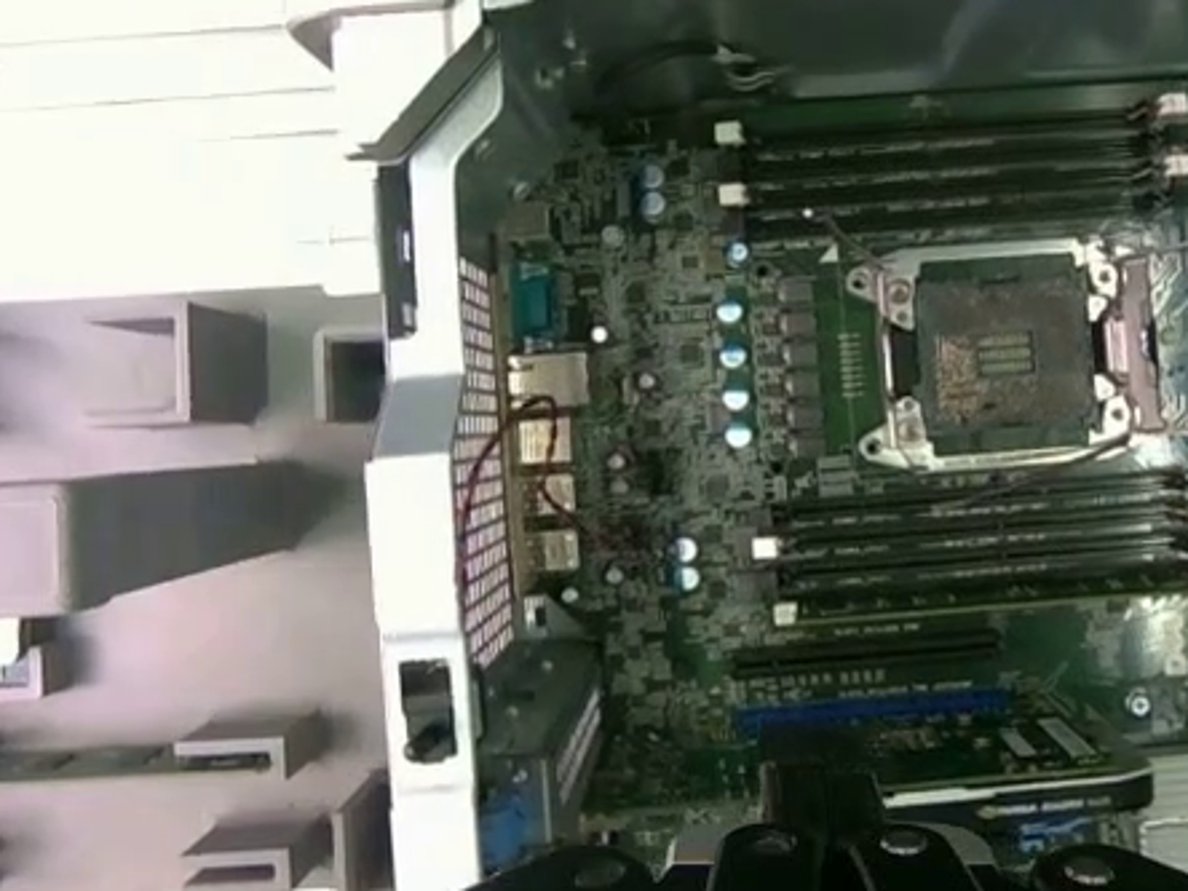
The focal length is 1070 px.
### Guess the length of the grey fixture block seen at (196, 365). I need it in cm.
5.5

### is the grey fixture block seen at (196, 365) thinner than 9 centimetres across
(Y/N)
Y

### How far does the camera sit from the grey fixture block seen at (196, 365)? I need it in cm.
33.3

